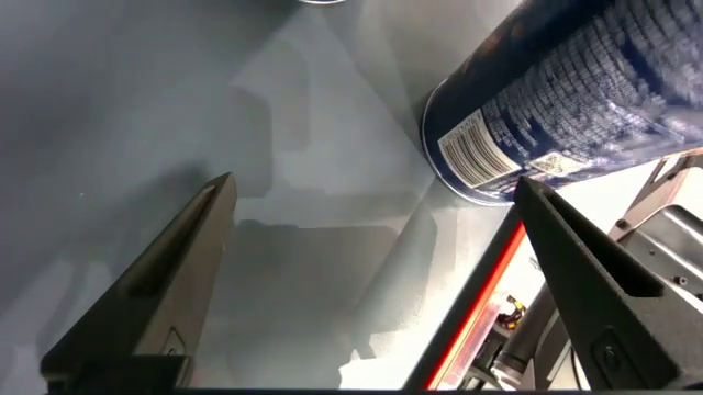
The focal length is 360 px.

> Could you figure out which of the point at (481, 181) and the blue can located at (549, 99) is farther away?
the point at (481, 181)
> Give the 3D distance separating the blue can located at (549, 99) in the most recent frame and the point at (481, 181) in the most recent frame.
5 cm
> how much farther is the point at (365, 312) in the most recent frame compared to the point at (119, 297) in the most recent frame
7 cm
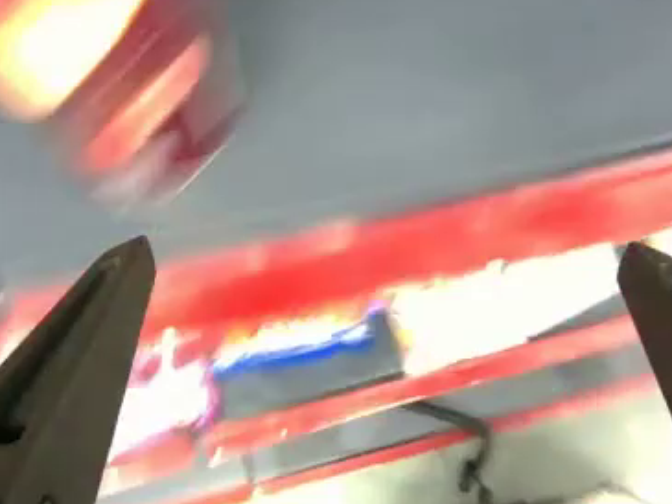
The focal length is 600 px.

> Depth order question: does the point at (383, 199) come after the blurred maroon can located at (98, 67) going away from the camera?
yes
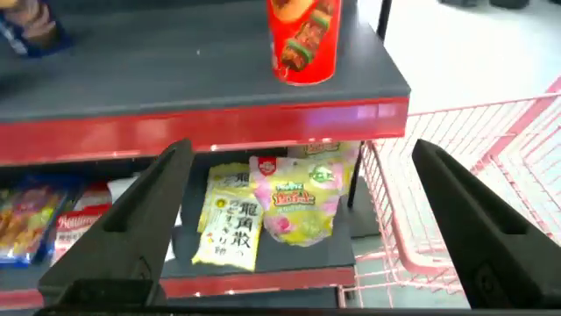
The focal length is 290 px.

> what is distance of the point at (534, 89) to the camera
178 cm
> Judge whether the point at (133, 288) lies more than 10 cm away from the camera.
no
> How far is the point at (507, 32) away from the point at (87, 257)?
298 cm
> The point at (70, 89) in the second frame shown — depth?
19 cm
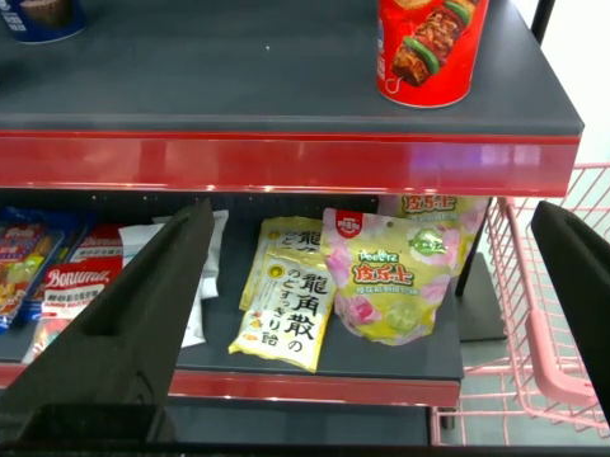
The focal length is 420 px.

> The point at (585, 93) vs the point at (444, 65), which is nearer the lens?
the point at (444, 65)
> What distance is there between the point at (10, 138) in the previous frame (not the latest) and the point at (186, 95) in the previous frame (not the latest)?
17 cm
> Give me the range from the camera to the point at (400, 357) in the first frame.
15 cm
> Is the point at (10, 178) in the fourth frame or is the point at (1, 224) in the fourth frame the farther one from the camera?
the point at (1, 224) in the fourth frame
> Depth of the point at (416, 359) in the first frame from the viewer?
15 cm
